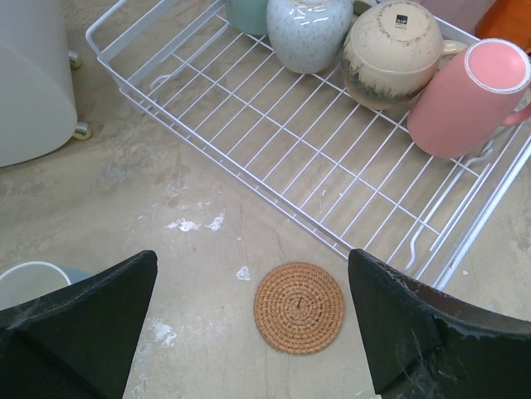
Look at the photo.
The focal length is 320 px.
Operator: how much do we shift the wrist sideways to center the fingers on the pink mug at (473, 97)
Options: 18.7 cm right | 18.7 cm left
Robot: 18.7 cm right
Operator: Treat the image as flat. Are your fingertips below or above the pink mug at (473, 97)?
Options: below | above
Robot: below
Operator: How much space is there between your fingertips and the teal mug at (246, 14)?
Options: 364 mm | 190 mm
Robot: 364 mm
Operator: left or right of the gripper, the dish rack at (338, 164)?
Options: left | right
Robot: right
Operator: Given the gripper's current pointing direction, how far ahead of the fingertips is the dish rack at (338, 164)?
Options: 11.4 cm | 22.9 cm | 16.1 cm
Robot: 22.9 cm
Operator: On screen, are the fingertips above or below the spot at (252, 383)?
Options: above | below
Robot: above
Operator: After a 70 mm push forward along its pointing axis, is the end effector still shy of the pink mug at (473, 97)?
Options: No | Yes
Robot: Yes
